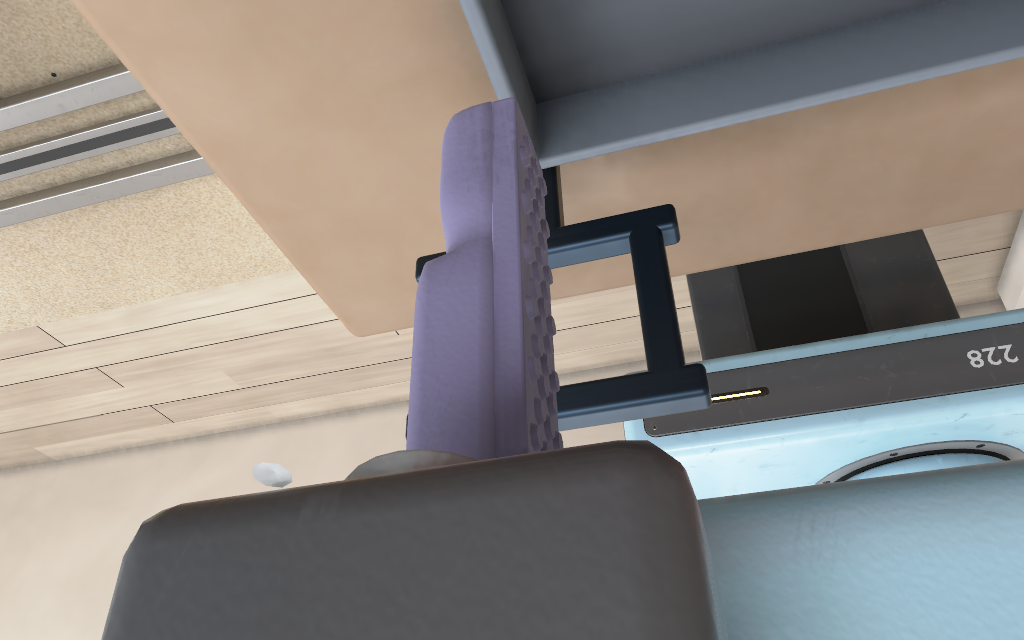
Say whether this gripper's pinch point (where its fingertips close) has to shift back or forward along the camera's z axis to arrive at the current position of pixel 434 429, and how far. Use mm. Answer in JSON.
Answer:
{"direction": "back", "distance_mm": 34}

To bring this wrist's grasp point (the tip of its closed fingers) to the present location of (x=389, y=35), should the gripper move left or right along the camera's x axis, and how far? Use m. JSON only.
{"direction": "left", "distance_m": 0.060}

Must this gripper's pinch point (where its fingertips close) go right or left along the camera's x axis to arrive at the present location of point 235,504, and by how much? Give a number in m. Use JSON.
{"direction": "left", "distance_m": 0.018}

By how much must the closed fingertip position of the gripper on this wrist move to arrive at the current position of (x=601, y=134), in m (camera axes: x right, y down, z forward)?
(0.037, -0.056, 0.238)

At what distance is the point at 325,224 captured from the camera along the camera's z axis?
0.467 metres

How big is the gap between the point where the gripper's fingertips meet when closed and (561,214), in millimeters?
265

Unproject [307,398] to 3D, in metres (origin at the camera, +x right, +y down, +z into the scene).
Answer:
(-0.585, 0.224, 2.247)

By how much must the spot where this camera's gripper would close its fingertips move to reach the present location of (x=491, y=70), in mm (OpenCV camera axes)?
(-12, -72, 198)

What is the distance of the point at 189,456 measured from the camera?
2389mm

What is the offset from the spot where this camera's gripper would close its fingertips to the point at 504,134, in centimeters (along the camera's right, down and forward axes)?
(-0.4, 0.2, -1.0)

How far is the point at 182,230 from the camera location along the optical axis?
163.5 cm

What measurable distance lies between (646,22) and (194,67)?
8.37 inches

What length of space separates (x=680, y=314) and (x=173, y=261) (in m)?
1.185

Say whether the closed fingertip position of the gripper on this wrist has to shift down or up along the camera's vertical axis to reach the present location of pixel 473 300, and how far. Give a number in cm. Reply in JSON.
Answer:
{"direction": "down", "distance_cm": 2.5}

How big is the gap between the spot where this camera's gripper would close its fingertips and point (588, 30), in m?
0.253

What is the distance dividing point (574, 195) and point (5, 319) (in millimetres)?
1897

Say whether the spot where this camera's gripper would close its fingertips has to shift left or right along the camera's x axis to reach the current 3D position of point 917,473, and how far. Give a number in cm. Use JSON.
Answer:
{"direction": "right", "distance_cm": 2.6}

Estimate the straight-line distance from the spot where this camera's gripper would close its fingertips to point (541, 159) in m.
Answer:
0.245

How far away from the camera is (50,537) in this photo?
237.2cm

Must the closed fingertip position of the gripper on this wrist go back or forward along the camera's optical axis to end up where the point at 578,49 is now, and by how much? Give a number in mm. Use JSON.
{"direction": "forward", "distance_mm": 238}
